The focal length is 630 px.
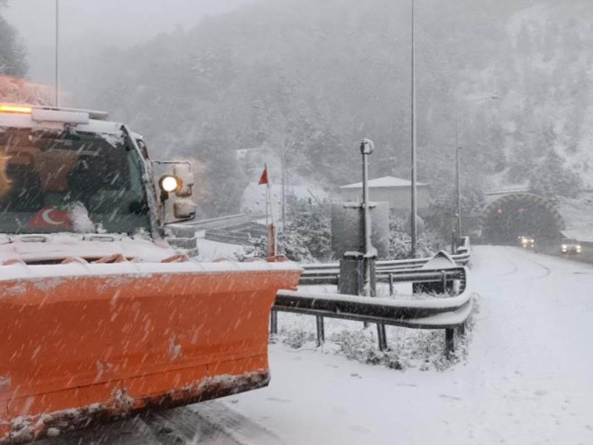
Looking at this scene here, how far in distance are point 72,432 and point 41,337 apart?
150cm

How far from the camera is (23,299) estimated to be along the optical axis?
366cm

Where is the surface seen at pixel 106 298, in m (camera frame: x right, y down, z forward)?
(-1.22, 0.49, 4.04)

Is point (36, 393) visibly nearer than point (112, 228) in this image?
Yes

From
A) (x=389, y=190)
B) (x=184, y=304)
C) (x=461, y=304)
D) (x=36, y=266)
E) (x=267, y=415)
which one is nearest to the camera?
(x=36, y=266)

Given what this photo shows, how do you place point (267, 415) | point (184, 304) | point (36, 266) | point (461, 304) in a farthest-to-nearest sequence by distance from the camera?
point (461, 304)
point (267, 415)
point (184, 304)
point (36, 266)

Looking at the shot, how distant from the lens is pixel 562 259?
38.3 metres

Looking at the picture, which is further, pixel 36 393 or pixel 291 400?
pixel 291 400

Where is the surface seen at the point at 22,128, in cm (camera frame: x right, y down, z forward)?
(-264, -90, 605)

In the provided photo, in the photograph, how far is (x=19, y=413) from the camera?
153 inches

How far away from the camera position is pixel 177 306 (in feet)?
14.9

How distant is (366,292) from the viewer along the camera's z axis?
35.6 ft

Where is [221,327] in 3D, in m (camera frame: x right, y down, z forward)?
(-0.59, 0.82, 4.92)

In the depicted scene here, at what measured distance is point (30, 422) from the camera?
12.8ft

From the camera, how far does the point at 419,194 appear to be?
7030 centimetres

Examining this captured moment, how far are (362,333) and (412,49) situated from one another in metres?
18.4

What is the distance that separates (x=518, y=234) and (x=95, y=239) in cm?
7273

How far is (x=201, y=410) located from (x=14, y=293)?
102 inches

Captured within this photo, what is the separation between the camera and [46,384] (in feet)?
13.2

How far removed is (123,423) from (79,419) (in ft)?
4.27

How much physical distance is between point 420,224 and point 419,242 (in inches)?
194

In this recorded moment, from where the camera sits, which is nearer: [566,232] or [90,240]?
[90,240]

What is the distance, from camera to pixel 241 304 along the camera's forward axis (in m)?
5.01
